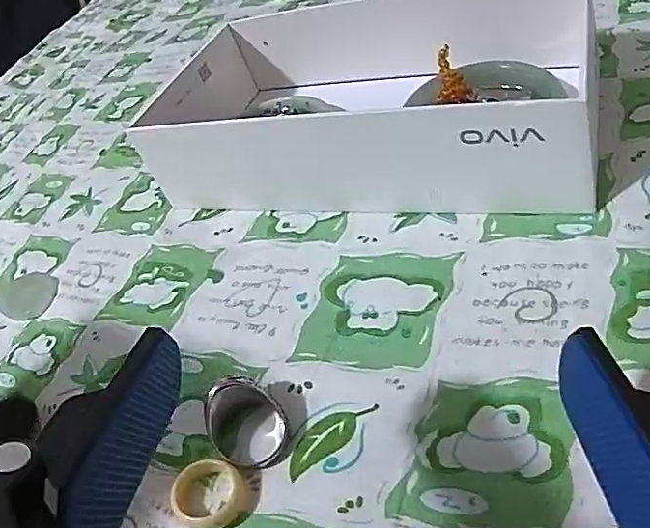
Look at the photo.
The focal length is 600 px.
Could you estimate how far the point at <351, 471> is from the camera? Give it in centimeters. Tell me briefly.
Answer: The depth of the point at <351, 471> is 15.2cm.
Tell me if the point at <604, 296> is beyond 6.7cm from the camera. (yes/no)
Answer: Yes.
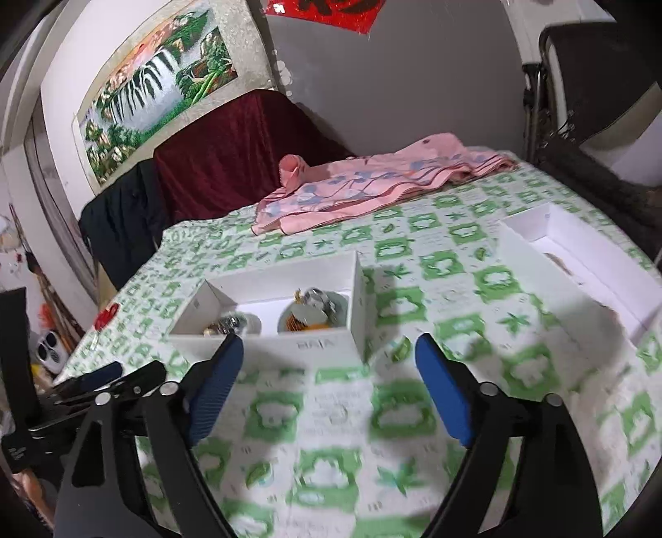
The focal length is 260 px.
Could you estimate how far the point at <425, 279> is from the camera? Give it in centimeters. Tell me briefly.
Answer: The depth of the point at <425, 279> is 23.4cm.
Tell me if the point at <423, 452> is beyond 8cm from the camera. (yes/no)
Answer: Yes.
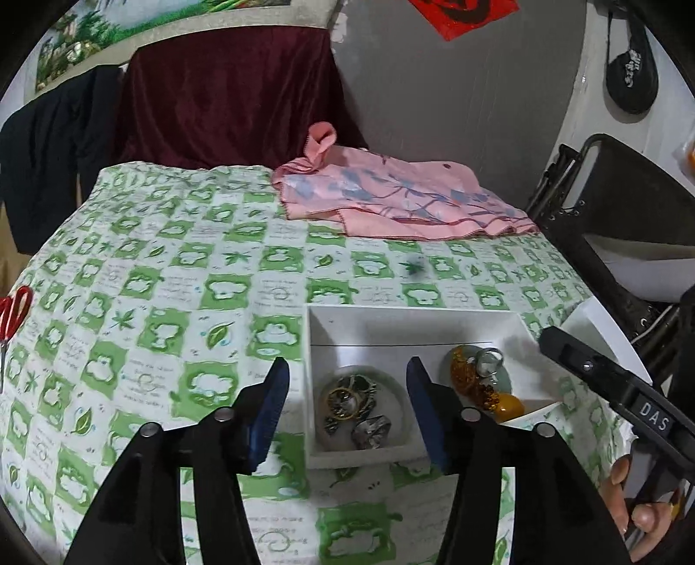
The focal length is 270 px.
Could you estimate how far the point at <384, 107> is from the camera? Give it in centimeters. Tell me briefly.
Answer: The depth of the point at <384, 107> is 55.1cm.
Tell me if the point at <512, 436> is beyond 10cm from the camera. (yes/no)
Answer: No.
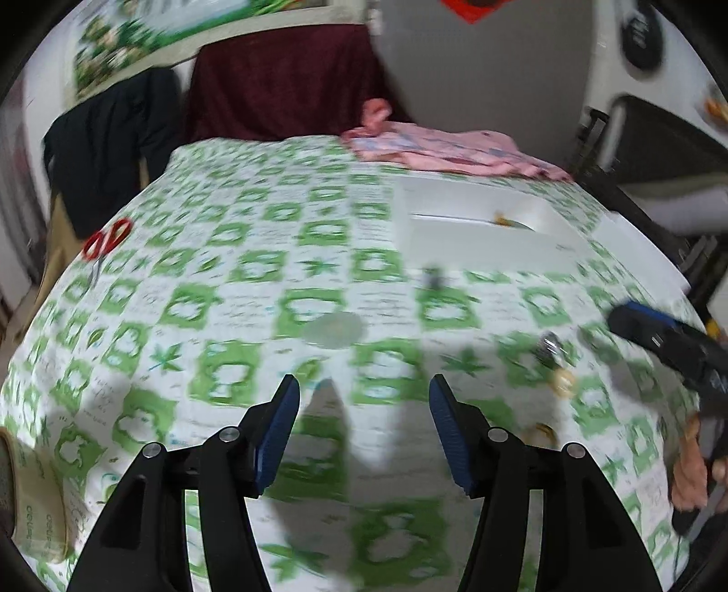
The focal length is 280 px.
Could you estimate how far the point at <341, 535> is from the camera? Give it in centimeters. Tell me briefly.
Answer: The depth of the point at <341, 535> is 9.1cm.
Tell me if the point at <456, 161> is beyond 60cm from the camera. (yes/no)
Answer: No.
